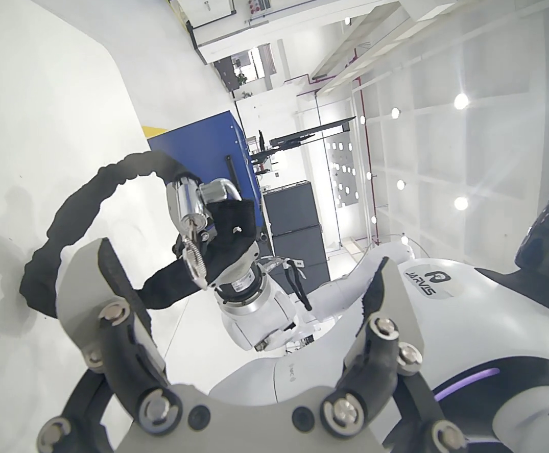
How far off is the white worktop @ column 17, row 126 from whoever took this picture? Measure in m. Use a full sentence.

The white worktop @ column 17, row 126 sits 0.25 m from the camera.

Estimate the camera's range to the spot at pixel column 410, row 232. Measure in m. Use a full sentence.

The camera's distance to the spot at pixel column 410, row 232 comes out to 6.48 m.

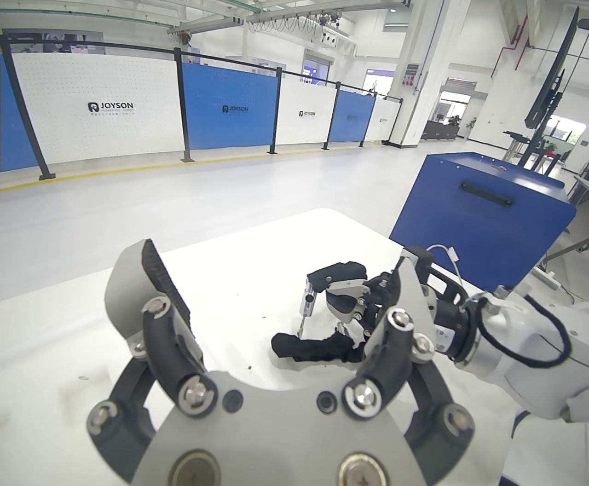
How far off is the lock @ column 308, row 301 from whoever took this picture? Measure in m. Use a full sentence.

The lock @ column 308, row 301 sits 0.30 m from the camera.

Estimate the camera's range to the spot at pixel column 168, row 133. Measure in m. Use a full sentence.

The camera's distance to the spot at pixel column 168, row 133 comes out to 2.57 m.

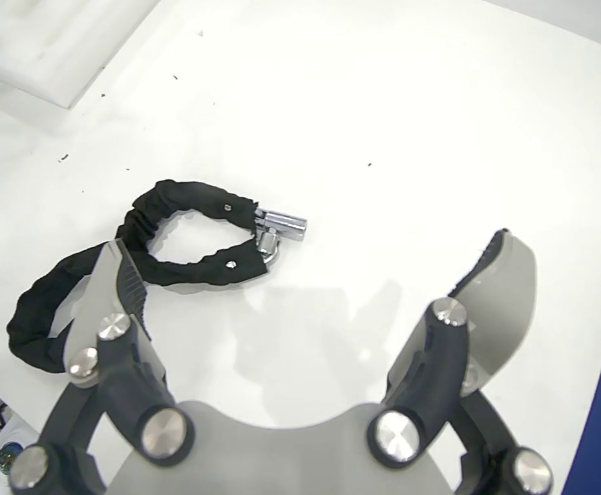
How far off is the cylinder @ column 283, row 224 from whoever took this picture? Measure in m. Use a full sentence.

The cylinder @ column 283, row 224 sits 0.26 m from the camera.

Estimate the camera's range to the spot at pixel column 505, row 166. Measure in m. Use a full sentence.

The camera's distance to the spot at pixel column 505, row 166 comes out to 0.28 m.

